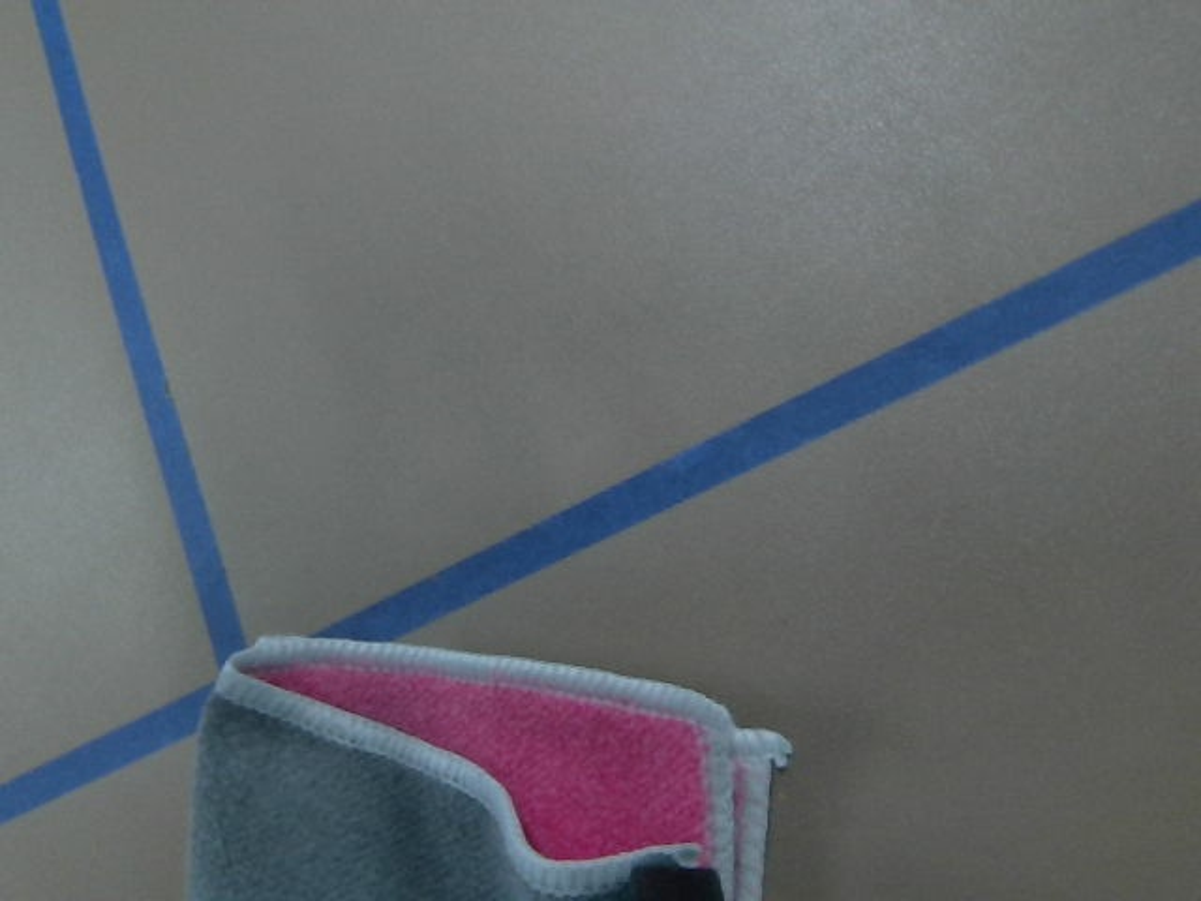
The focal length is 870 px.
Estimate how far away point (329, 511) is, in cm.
21.9
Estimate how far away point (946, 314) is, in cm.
17.8
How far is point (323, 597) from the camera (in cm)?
21.6
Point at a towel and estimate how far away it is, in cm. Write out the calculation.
Position in the image: (340, 809)
Edges: (197, 769), (779, 769)
Span in the image = 779 − 197 = 582 px
Physical span ≈ 12.8 cm
Distance = focal length × physical span ÷ span in the image = 870 × 12.8 ÷ 582 = 19.1 cm
